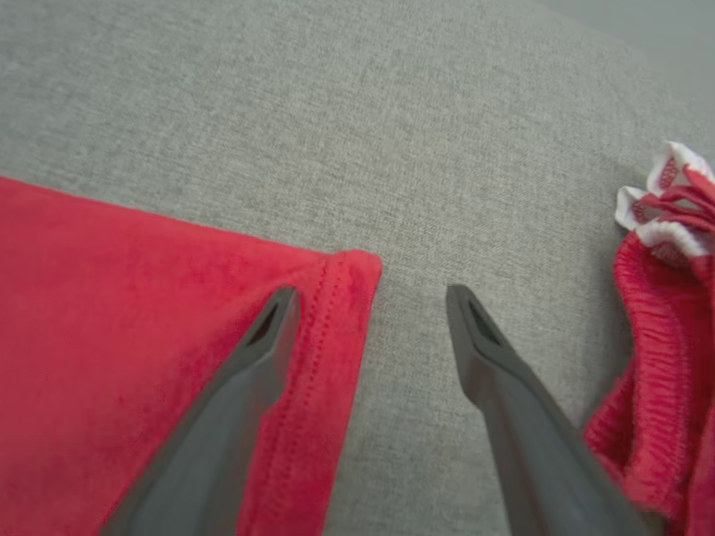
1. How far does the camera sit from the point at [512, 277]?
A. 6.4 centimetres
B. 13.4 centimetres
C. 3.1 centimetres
B
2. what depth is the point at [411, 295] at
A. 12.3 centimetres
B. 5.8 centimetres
A
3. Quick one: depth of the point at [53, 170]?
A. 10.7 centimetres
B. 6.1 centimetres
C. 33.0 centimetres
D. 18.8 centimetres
A
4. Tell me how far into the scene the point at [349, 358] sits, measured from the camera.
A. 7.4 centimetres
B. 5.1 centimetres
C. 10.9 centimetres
C
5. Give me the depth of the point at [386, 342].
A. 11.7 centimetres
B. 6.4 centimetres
A
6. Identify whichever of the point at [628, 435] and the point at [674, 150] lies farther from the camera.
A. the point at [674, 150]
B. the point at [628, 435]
A
